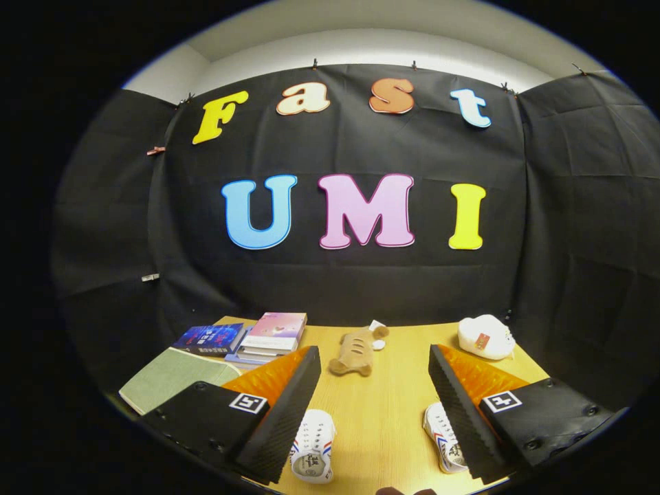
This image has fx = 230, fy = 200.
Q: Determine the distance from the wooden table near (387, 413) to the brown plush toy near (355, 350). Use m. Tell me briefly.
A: roughly 0.224 meters
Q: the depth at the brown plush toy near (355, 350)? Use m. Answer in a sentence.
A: It's roughly 0.546 meters from the lens.
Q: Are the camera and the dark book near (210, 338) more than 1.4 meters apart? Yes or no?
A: no
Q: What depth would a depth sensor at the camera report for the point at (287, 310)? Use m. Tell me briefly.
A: Close to 0.928 meters.
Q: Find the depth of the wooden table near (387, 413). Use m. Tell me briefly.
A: Somewhere near 0.344 meters.
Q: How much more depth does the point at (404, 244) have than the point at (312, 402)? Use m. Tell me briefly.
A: Close to 0.400 meters.
